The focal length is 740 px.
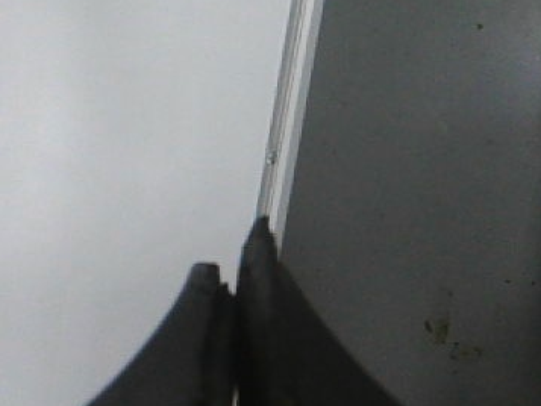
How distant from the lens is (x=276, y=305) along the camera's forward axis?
105 mm

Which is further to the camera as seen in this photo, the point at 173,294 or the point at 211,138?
the point at 173,294

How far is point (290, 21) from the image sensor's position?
28.3 cm

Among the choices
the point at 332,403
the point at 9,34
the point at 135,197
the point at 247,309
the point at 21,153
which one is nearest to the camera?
the point at 332,403

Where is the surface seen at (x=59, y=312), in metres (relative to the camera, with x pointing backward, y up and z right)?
(-0.281, -0.041, -0.079)

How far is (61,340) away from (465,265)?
750 millimetres

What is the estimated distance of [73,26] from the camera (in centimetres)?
23.0

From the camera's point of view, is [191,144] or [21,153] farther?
[191,144]

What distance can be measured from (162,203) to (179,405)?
20.4 cm

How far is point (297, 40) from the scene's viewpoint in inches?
11.44

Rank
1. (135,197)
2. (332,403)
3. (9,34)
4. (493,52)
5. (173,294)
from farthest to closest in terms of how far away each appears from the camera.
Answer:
(493,52) > (173,294) > (135,197) > (9,34) > (332,403)

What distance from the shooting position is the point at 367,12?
36.32 inches

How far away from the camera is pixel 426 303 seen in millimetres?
978

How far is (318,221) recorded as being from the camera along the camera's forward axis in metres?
0.986

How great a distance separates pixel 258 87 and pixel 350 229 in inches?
27.95

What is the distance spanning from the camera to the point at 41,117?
9.40 inches

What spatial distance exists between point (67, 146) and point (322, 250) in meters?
0.760

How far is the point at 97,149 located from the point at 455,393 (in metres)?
0.834

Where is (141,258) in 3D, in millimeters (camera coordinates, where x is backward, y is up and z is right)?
(-287, -21, -50)

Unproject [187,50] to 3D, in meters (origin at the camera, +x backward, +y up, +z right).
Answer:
(-0.257, 0.053, -0.029)

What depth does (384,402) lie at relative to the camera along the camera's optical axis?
83 mm

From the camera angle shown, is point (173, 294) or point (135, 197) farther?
point (173, 294)

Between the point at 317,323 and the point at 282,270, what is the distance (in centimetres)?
1.6
